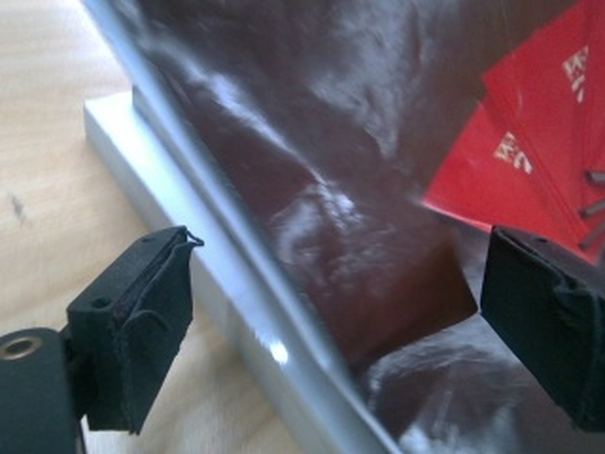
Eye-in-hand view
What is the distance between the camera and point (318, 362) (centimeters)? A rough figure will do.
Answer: 12 centimeters
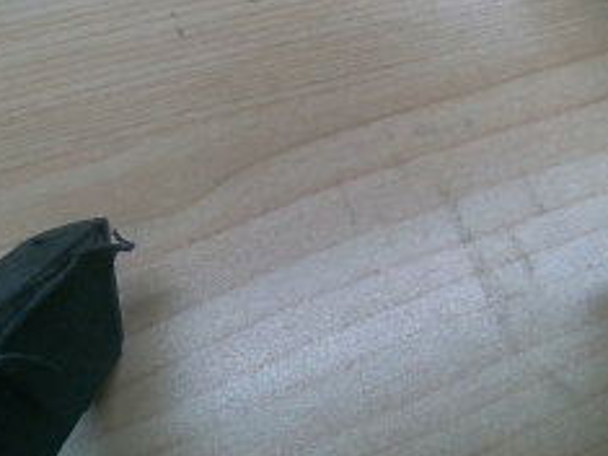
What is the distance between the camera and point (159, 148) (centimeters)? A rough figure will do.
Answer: 11 centimeters
